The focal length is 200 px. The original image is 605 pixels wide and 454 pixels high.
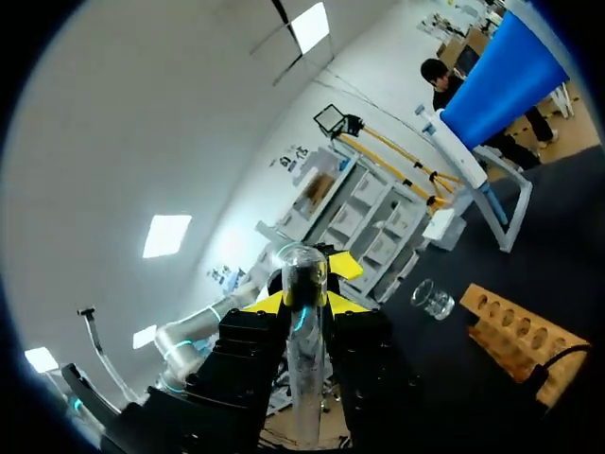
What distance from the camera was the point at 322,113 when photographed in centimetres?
162.4

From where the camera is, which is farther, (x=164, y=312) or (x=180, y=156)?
(x=164, y=312)

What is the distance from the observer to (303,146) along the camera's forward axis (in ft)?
8.081

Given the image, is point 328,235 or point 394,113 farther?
point 394,113

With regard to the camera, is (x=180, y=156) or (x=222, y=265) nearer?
(x=180, y=156)

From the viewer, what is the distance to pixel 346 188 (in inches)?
89.35

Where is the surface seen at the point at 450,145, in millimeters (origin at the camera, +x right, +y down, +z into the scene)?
(197, -104, 206)

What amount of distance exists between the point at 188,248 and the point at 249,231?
984 mm

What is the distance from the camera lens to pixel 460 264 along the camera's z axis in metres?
0.371

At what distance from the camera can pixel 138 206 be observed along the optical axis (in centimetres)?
142.4

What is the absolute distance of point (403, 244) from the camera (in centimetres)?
171.6

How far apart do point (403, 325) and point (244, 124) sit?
2.369 m

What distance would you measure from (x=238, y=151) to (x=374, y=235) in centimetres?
191.0

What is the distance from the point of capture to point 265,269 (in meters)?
2.077

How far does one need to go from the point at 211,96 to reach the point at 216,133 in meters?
0.456

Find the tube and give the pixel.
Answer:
(304, 331)

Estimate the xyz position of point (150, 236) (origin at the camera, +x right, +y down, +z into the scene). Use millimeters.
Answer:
(-1725, 176, 1712)

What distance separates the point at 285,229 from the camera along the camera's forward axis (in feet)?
6.472
